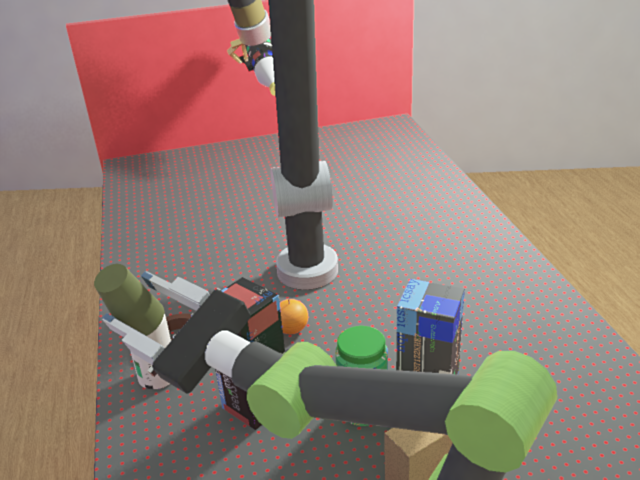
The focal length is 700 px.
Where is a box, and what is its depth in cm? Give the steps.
Pixel: (429, 328)
Endpoints: (396, 324), (461, 328)
Span in the image = sqrt((461 - 396)^2 + (328 - 324)^2) = 65 px
True span ≈ 8.9 cm
Depth = focal length * true span / span in the image = 700 * 8.9 / 65 = 95.8 cm
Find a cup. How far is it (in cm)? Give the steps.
Pixel: (128, 299)
Endpoints: (99, 272), (155, 328)
Span in the image = sqrt((155 - 99)^2 + (328 - 272)^2) = 79 px
True span ≈ 10.5 cm
Depth = focal length * true span / span in the image = 700 * 10.5 / 79 = 93.0 cm
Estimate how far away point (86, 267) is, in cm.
299.2
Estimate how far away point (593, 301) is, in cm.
261.2
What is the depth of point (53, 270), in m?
2.986
